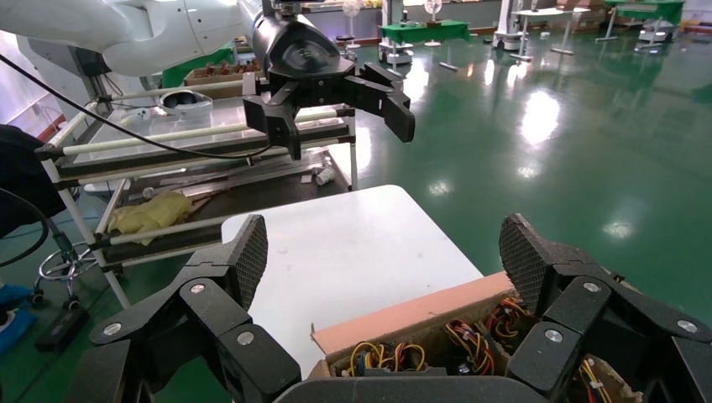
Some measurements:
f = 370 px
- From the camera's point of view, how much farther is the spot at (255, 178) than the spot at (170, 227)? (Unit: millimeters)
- 482 millimeters.
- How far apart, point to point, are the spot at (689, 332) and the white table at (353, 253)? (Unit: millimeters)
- 936 millimeters.
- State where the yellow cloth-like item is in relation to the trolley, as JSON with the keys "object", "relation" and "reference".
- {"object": "yellow cloth-like item", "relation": "on", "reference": "lower shelf of the trolley"}
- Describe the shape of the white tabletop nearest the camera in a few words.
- Flat rectangle with rounded corners
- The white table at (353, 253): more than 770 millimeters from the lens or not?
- Yes.
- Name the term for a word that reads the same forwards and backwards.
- A palindrome
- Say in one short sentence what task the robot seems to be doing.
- The robot seems to be getting ready to pick parts with wires out of a cardboard box.
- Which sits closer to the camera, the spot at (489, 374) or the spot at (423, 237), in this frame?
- The spot at (489, 374).
